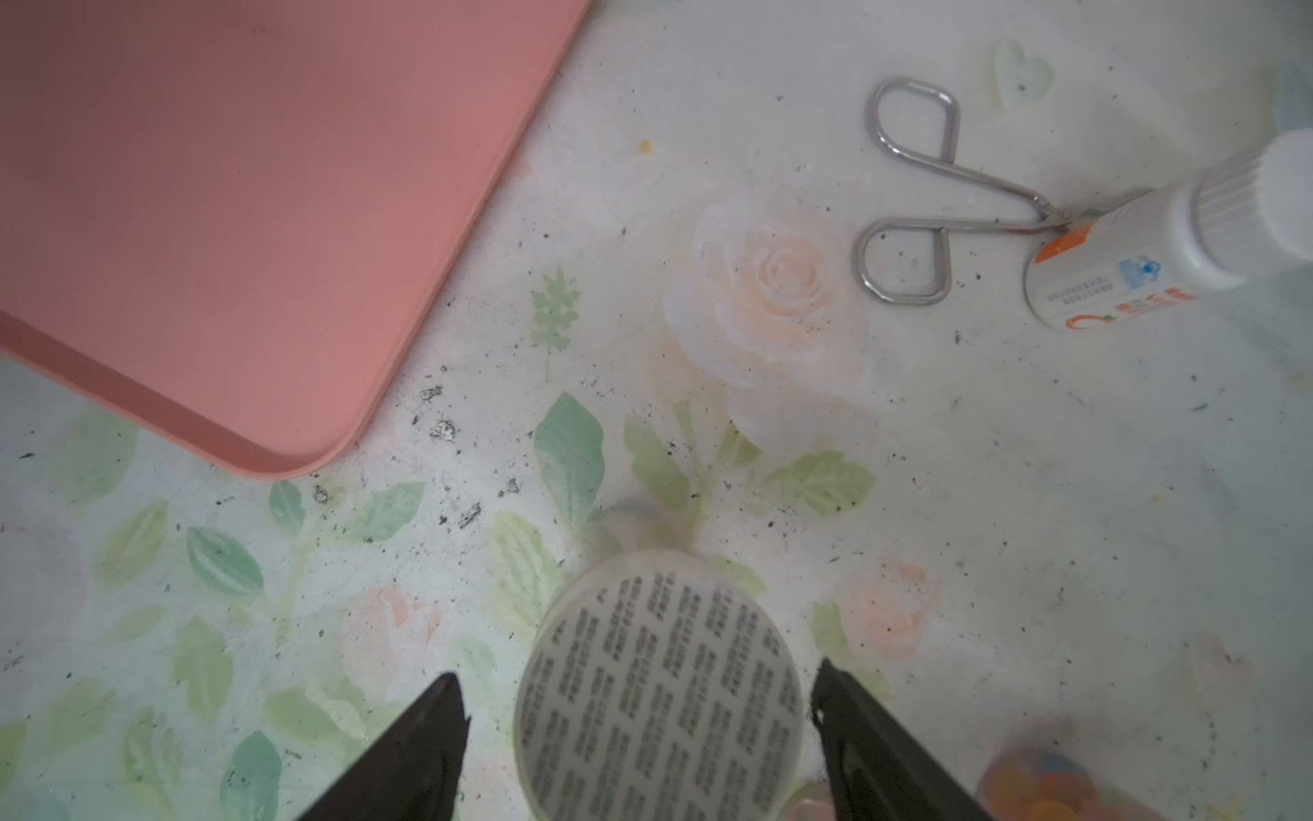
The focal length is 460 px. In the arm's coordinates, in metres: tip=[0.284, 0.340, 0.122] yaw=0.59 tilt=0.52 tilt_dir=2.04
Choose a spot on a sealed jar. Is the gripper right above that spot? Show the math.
Sealed jar: pixel (661, 625)
Where the gripper would land: (647, 691)
Gap right in the image ~ 0.003 m
Gap up in the image ~ 0.014 m
Image right, in the arm's axes = (cos(yaw), sin(yaw)) = (cos(0.59), sin(0.59)) = (0.831, 0.556)
Image up, in the arm's axes = (-sin(yaw), cos(yaw)) = (-0.556, 0.831)
Move = gap right * image right + gap up * image up = 0.003 * (0.831, 0.556) + 0.014 * (-0.556, 0.831) = (-0.005, 0.013) m
Target = tip + move = (0.284, 0.340) + (-0.005, 0.013) = (0.279, 0.353) m
Length of the move = sqrt((-0.005)**2 + 0.013**2) = 0.014 m
Lined up (within 0.02 m)? 0.014 < 0.02, so yes
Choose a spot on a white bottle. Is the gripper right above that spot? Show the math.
White bottle: pixel (1136, 242)
Where the gripper would land: (647, 691)
Gap right in the image ~ 0.192 m
Gap up in the image ~ 0.124 m
Image right, in the arm's axes = (cos(yaw), sin(yaw)) = (cos(0.59), sin(0.59)) = (0.831, 0.556)
Image up, in the arm's axes = (-sin(yaw), cos(yaw)) = (-0.556, 0.831)
Move = gap right * image right + gap up * image up = 0.192 * (0.831, 0.556) + 0.124 * (-0.556, 0.831) = (0.091, 0.210) m
Target = tip + move = (0.284, 0.340) + (0.091, 0.210) = (0.375, 0.550) m
Length of the move = sqrt(0.091**2 + 0.210**2) = 0.229 m
Lined up (within 0.02 m)? 0.229 >= 0.02, so no
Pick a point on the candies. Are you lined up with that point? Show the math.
Candies: pixel (1052, 782)
Where the gripper would land: (647, 691)
Gap right in the image ~ 0.182 m
Gap up in the image ~ -0.082 m
Image right, in the arm's axes = (cos(yaw), sin(yaw)) = (cos(0.59), sin(0.59)) = (0.831, 0.556)
Image up, in the arm's axes = (-sin(yaw), cos(yaw)) = (-0.556, 0.831)
Move = gap right * image right + gap up * image up = 0.182 * (0.831, 0.556) + (-0.082) * (-0.556, 0.831) = (0.197, 0.033) m
Target = tip + move = (0.284, 0.340) + (0.197, 0.033) = (0.481, 0.373) m
Length of the move = sqrt(0.197**2 + 0.033**2) = 0.200 m
Lined up (within 0.02 m)? 0.200 >= 0.02, so no
